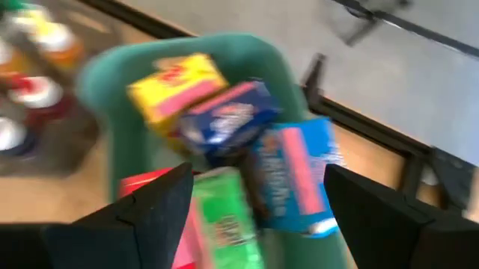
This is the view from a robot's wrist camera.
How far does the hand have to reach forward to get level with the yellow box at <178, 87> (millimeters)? 107 millimeters.
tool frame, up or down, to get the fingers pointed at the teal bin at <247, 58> Up.
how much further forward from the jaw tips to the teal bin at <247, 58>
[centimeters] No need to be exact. 16 centimeters.
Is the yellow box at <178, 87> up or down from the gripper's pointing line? Up.
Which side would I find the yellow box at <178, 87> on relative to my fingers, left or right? Left.
